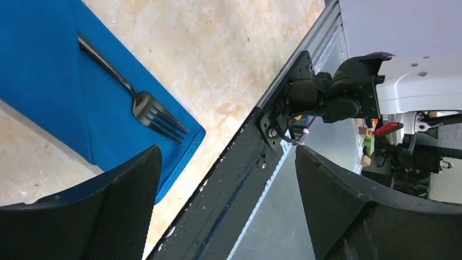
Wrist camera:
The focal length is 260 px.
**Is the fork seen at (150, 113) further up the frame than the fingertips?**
Yes.

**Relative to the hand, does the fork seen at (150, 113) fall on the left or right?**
Left for the fork seen at (150, 113).

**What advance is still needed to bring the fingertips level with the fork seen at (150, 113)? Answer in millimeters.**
74 millimeters along the approach axis.

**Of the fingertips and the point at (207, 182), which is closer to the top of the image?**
The fingertips are nearer the top of the image than the point at (207, 182).

